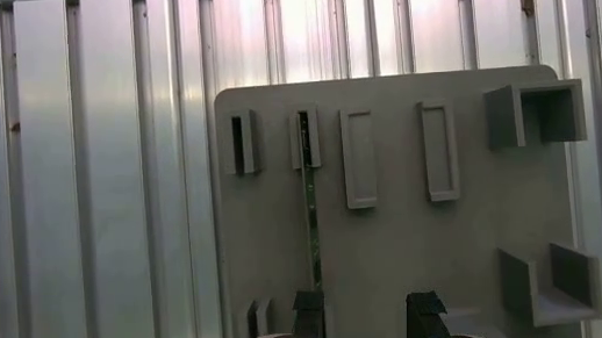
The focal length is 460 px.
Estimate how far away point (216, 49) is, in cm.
28.0
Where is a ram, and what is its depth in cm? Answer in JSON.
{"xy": [313, 222], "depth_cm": 26.4}
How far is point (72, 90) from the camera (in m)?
0.276
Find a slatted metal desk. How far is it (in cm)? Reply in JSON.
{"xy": [106, 198], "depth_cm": 27.3}
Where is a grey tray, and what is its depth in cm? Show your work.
Pixel: (431, 257)
Opposite edges: (220, 254), (569, 226)
Apparent size = sqrt((569 - 220)^2 + (254 - 226)^2) = 350 px
Physical size: about 20.8 cm
Distance = focal length * physical size / apparent size = 460 * 20.8 / 350 = 27.3 cm
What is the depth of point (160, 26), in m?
0.278
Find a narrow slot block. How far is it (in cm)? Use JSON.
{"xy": [303, 139], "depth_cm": 25.0}
